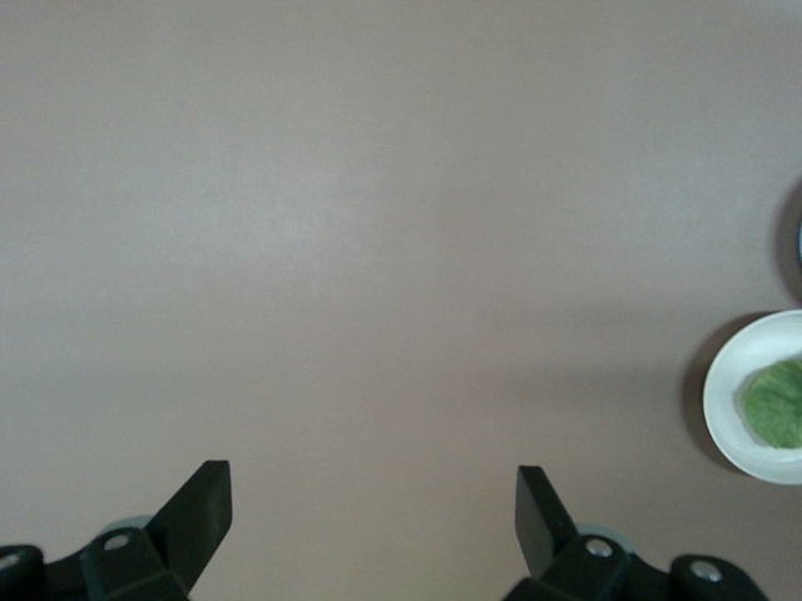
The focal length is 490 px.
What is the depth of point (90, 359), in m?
0.611
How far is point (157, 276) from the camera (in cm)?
59.4
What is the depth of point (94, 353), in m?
0.610
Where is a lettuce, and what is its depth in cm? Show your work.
Pixel: (776, 405)
Endpoints: (771, 366), (771, 446)
Size in the image = 446 - 366 = 80 px
True size ≈ 9.2 cm
Distance from the camera = focal length × true size / size in the image = 490 × 9.2 / 80 = 56.4 cm
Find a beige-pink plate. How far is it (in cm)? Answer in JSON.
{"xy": [731, 380], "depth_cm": 55.3}
